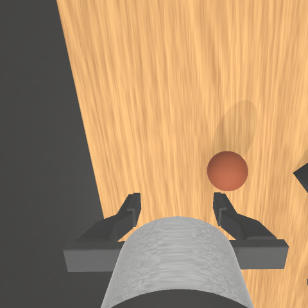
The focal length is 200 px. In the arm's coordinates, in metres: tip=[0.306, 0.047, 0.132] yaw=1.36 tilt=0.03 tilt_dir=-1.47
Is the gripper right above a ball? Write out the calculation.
Ball: at (227, 170)
Spot straight below the gripper: (179, 145)
Error right in the picture ≈ 0.062 m
Error up in the picture ≈ -0.017 m
Picture right, in the arm's axes = (cos(yaw), sin(yaw)) = (cos(1.36), sin(1.36)) = (0.209, 0.978)
Picture up, in the arm's axes = (-sin(yaw), cos(yaw)) = (-0.978, 0.209)
Move = error right × picture right + error up × picture up = 0.062 × (0.209, 0.978) + (-0.017) × (-0.978, 0.209) = (0.030, 0.057) m
Goal = tip + move = (0.306, 0.047) + (0.030, 0.057) = (0.336, 0.104) m
Length of the move = √(0.030² + 0.057²) = 0.064 m
Lined up (within 0.02 m)? 0.064 ≥ 0.02, so no
